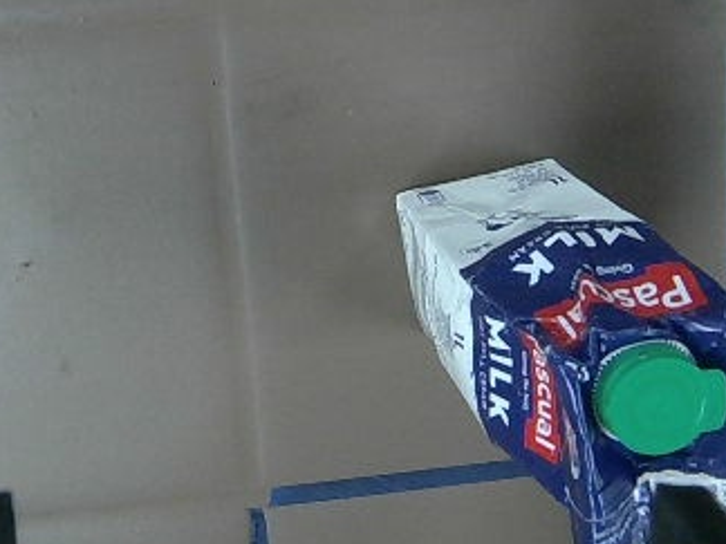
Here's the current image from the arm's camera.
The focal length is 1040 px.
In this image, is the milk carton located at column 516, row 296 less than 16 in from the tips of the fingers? Yep
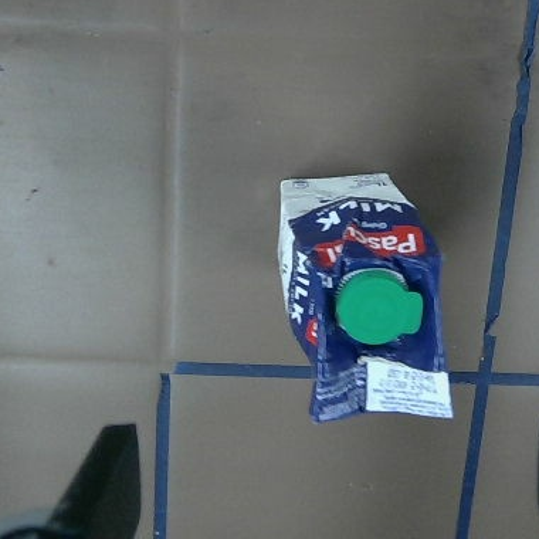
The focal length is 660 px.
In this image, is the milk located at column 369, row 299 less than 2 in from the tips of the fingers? Nope
